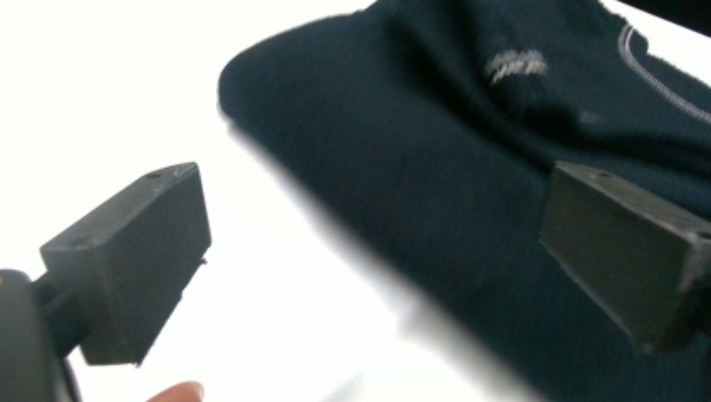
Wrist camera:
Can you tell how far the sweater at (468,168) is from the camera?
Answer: 18.4 centimeters.
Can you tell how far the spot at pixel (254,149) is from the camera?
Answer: 18.1 centimeters.
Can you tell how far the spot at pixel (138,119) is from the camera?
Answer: 18.3 centimeters.
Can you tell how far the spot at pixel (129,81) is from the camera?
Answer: 19.9 centimeters.
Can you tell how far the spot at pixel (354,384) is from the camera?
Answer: 12.3 centimeters.
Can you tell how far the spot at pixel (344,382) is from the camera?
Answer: 12.3 centimeters.
